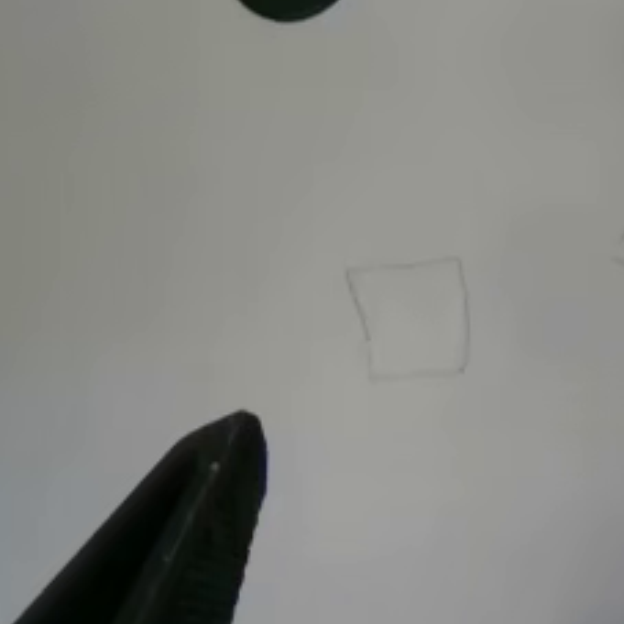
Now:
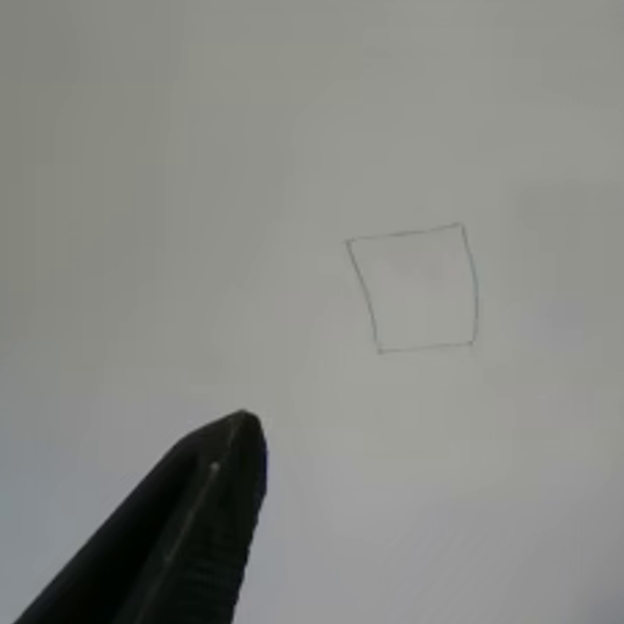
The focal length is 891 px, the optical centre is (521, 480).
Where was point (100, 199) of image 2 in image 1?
[104, 225]
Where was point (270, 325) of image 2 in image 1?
[268, 350]
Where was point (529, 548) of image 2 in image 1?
[515, 569]
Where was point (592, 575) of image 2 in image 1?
[576, 596]
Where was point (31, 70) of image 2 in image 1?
[40, 99]
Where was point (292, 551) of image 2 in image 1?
[284, 569]
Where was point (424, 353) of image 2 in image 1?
[417, 379]
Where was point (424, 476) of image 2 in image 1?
[415, 498]
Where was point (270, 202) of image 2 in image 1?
[271, 232]
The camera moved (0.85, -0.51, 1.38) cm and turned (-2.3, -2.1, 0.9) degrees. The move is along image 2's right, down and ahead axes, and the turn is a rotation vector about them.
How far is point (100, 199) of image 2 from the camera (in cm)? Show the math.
In image 1: (104, 225)
Lens distortion: small
Without the rotation = (104, 225) rotated by (2.3, 2.1, -0.9) degrees = (134, 197)
Parallax in x = 134 - 100 = 34 px
Pixels from centre = 134 - 521 = -387 px
Depth = (focal length · move right - pixels from centre · move ahead) / parallax = (891 · 0.85 - (-387) · 1.38) / 34 = (757.35 - (-534.06)) / 34 = 1291.41 / 34 = 38.0 cm
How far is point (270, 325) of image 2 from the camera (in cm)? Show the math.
In image 1: (268, 350)
Lens distortion: small
Without the rotation = (268, 350) rotated by (2.3, 2.1, -0.9) degrees = (299, 318)
Parallax in x = 299 - 270 = 29 px
Pixels from centre = 299 - 521 = -222 px
Depth = (focal length · move right - pixels from centre · move ahead) / parallax = (891 · 0.85 - (-222) · 1.38) / 29 = (757.35 - (-306.36)) / 29 = 1063.71 / 29 = 36.7 cm
